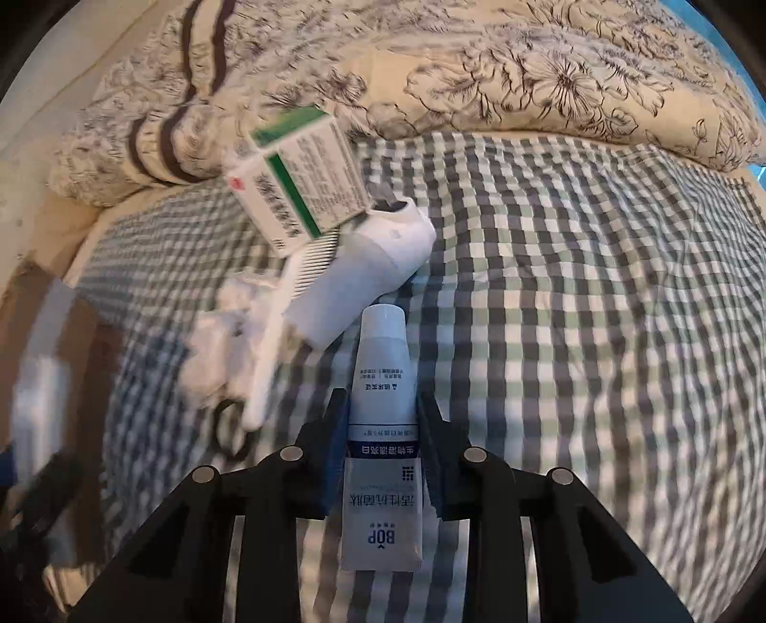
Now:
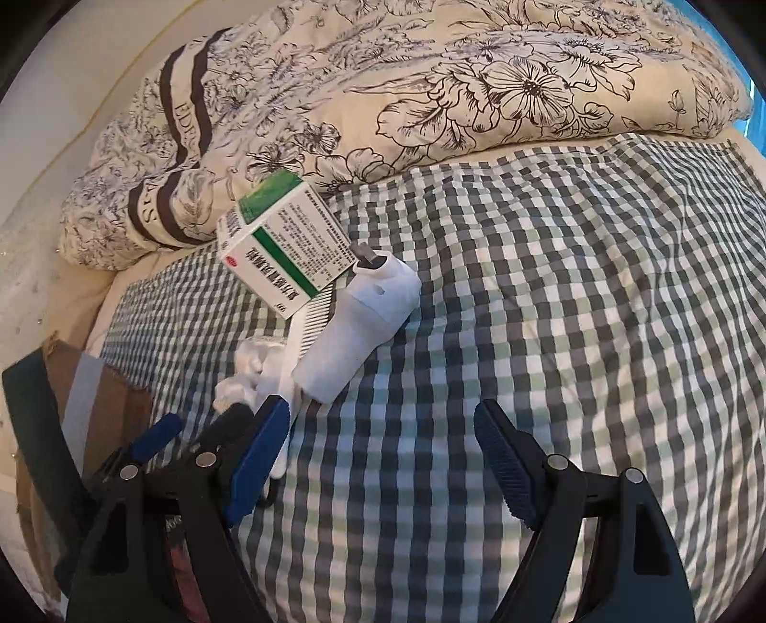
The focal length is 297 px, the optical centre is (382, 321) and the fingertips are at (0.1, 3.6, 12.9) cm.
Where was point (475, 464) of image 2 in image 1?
[477, 432]
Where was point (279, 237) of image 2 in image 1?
[293, 167]
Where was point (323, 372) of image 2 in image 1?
[320, 314]
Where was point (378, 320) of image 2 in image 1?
[389, 265]
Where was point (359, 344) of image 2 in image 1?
[364, 289]
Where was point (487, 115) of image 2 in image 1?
[518, 97]
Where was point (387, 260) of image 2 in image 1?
[407, 206]
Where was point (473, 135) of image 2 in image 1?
[500, 113]
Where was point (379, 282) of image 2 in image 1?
[396, 226]
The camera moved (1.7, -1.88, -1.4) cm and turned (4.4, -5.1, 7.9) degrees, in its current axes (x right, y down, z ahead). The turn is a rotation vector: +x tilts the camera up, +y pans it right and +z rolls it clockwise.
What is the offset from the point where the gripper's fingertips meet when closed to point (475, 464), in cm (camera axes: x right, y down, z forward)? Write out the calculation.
In image 1: (477, 432)
Lens distortion: noticeable, but triangulation still works here
Without the rotation = (477, 432) rotated by (-4.4, 5.1, -7.9) degrees = (528, 446)
Shift in x = 528 - 475 = 53 px
Pixels from centre = 528 - 382 = 146 px
Depth = (focal length * move right - pixels from centre * move ahead) / shift = (297 * 1.7 - 146 * (-1.4)) / 53 = (504.9 - (-204.4)) / 53 = 709.3 / 53 = 13.4 cm
Right of the camera ≈ 4.7 cm
Down from the camera ≈ 7.3 cm
From the fingertips = (right, down, depth) - fingertips = (4.7, 7.3, 13.4) - (0.1, 3.6, 12.9) = (4.6, 3.7, 0.5) cm
Is that point where the fingertips would close? no
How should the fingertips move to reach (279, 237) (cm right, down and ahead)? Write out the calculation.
In image 1: (293, 167)
Lens distortion: too large to triangulate
Estimated depth ≈ 18.3 cm
Right of the camera ≈ -6.8 cm
Down from the camera ≈ -5.6 cm
From the fingertips = (right, down, depth) - fingertips = (-6.8, -5.6, 18.3) - (0.1, 3.6, 12.9) = (-6.9, -9.2, 5.4) cm
Is that point where the fingertips would close? no
